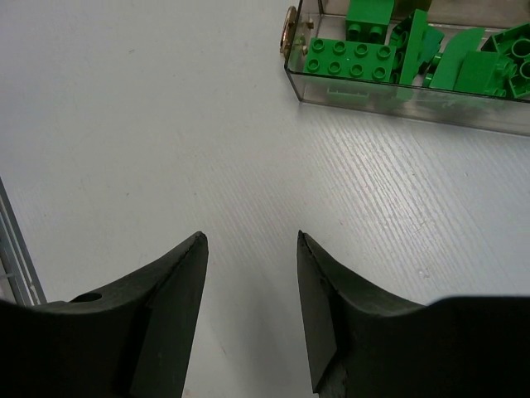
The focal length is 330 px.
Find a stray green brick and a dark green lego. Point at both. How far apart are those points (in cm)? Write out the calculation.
Stray green brick: pixel (484, 74), depth ≈ 20.2 cm
Dark green lego: pixel (368, 16), depth ≈ 23.6 cm
Offset across the image ≈ 8.4 cm
Depth offset = 23.6 - 20.2 = 3.4 cm
Straight-line distance = √(offset across the image² + depth offset²) = √(8.4² + 3.4²) = 9.1 cm
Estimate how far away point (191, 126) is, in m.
0.304
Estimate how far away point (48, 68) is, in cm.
35.1
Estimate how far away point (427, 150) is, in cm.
25.3
